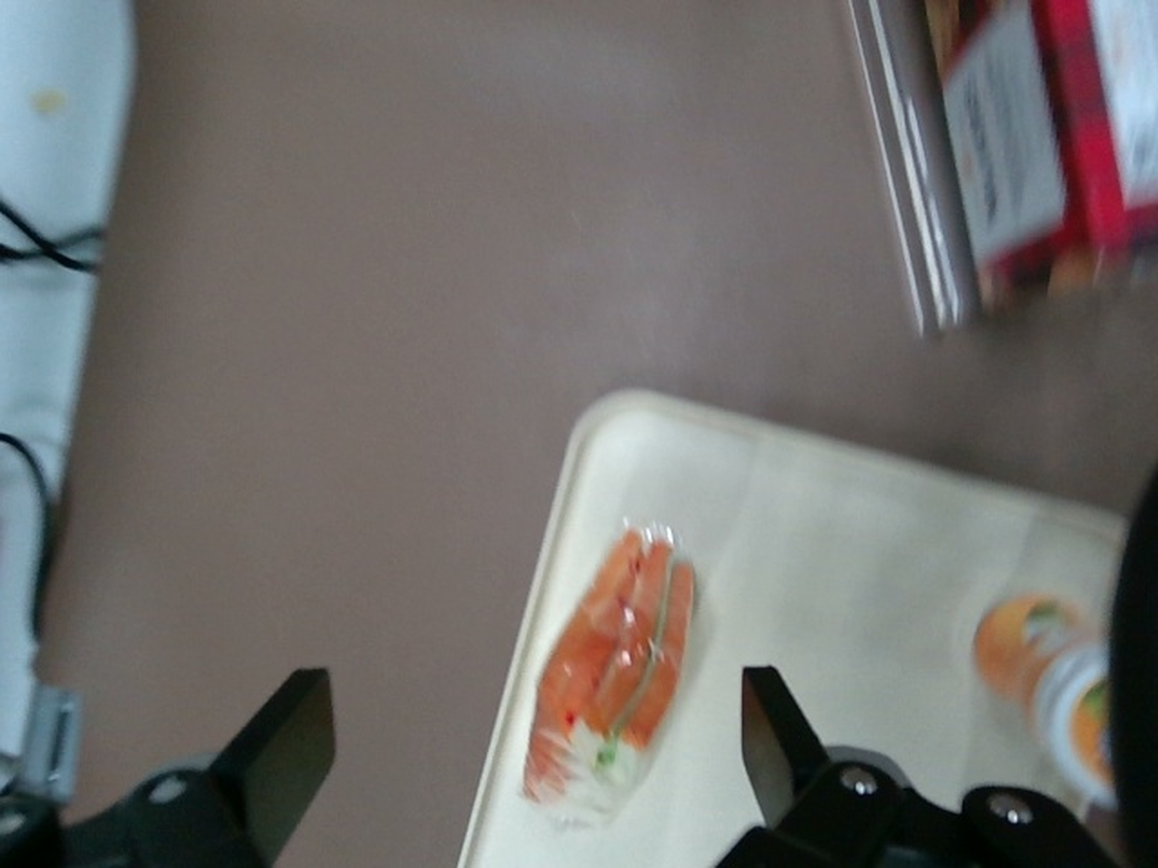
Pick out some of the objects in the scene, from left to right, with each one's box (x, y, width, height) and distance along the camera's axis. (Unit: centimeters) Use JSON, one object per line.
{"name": "white plastic tray", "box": [460, 392, 664, 476], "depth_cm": 32.7}
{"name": "orange wrapped food package", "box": [523, 528, 172, 295], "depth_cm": 33.2}
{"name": "clear plastic container", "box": [847, 0, 311, 336], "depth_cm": 20.6}
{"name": "red plaid box", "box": [926, 0, 232, 307], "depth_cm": 21.4}
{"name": "orange bottle", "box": [973, 595, 142, 213], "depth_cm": 26.2}

